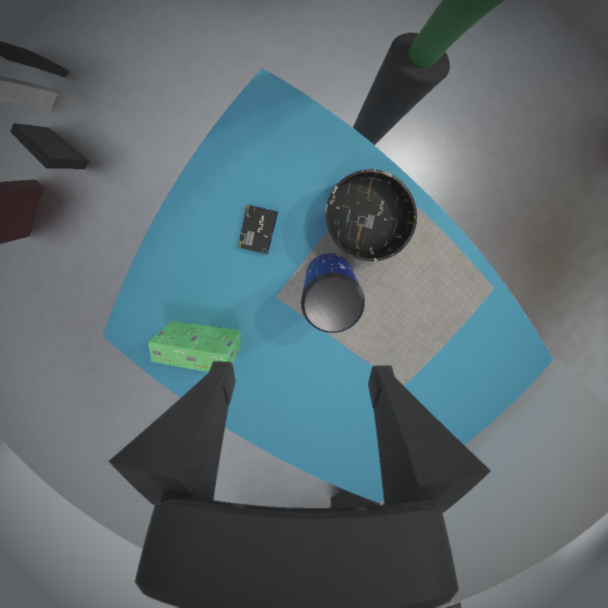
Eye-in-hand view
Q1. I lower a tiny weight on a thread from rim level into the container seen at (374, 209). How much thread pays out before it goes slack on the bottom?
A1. Approximately 4.4 cm

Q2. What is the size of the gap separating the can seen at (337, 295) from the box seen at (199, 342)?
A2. Approximately 12.9 cm

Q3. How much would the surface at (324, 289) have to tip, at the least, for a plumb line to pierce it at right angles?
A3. Approximately 0°

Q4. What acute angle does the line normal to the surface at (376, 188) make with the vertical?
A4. Approximately 0°

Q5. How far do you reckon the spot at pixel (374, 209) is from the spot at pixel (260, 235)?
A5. Approximately 15.8 cm

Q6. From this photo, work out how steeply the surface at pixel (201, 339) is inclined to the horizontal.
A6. Approximately 90°

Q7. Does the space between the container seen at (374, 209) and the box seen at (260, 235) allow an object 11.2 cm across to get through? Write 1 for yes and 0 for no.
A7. 0

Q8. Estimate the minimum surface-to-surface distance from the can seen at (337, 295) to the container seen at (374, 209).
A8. Approximately 1.1 cm

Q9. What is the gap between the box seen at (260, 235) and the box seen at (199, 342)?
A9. Approximately 12.9 cm

